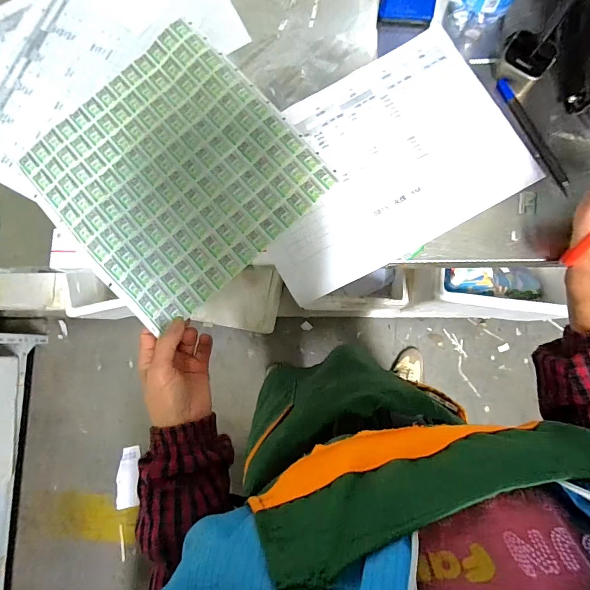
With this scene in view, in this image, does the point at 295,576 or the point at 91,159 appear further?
the point at 91,159

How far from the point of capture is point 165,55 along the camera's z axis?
42.5 cm

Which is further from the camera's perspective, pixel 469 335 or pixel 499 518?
pixel 469 335

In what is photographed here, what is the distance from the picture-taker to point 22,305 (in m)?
0.90

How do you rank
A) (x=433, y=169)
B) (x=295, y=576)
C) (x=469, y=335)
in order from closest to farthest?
(x=295, y=576), (x=433, y=169), (x=469, y=335)

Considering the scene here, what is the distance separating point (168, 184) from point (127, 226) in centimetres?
6.7

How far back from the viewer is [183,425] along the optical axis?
0.35m

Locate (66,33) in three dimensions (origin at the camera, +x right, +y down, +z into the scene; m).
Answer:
(-0.285, -0.325, 0.445)

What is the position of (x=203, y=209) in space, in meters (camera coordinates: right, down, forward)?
(-0.103, -0.096, 0.401)

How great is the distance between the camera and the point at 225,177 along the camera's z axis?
1.322 ft

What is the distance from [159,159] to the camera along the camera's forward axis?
410 mm

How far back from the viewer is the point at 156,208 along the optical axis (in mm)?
404

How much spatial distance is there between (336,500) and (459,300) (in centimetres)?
66.3

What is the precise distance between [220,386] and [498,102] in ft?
3.87

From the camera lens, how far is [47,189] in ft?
1.35

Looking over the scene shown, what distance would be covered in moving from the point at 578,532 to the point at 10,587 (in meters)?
1.67

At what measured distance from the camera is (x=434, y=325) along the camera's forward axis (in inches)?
52.93

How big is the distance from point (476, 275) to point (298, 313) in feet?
2.07

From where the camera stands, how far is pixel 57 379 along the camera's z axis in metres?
1.27

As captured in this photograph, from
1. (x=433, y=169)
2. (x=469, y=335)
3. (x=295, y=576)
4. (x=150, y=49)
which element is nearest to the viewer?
(x=295, y=576)

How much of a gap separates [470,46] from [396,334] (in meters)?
1.03

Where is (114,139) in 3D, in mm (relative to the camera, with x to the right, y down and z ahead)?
(-210, -181, 416)

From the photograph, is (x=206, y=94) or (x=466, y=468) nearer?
(x=466, y=468)
